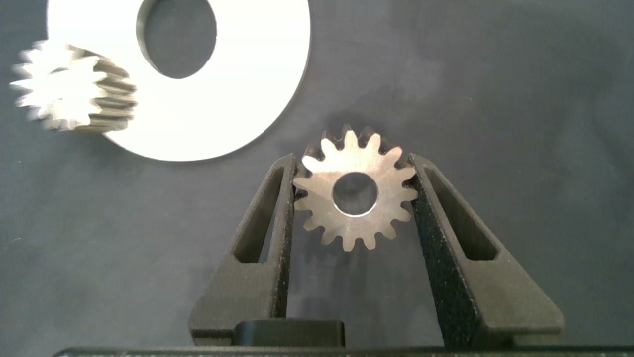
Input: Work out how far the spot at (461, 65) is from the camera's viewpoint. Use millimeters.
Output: About 172 mm
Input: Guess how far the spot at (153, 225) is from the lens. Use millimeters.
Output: About 194 mm
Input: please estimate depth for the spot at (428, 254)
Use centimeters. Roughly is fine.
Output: About 10 cm
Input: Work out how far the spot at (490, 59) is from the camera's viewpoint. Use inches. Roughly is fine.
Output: About 7 in
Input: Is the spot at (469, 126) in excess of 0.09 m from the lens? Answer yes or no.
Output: Yes
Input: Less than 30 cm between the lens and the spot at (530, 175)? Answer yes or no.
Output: Yes
